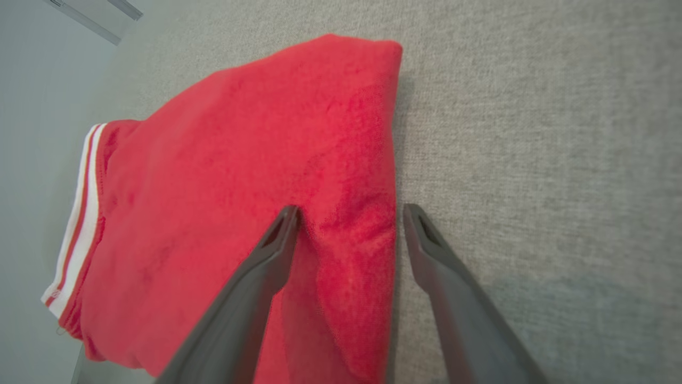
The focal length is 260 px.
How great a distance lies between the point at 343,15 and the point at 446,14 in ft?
0.202

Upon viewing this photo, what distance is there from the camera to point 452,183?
9.5 cm

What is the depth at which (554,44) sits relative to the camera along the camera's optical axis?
0.089 meters

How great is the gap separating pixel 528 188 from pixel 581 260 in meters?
0.025

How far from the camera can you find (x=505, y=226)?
8.4 centimetres

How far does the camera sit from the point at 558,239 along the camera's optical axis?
0.252ft

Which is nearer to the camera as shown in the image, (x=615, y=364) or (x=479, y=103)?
(x=615, y=364)

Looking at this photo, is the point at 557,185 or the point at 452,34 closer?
the point at 557,185

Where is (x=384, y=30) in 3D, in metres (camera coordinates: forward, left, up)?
(0.131, -0.021, 0.080)

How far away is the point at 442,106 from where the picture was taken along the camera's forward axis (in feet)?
0.345

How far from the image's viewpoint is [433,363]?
0.291 feet

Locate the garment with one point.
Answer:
(240,186)

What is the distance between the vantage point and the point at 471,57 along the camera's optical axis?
10.4 cm

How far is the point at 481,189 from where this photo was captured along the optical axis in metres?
0.091

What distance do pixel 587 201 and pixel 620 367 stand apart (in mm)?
44

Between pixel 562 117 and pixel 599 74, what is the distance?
17mm

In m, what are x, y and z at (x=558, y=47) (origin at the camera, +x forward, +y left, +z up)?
(0.088, -0.075, 0.049)
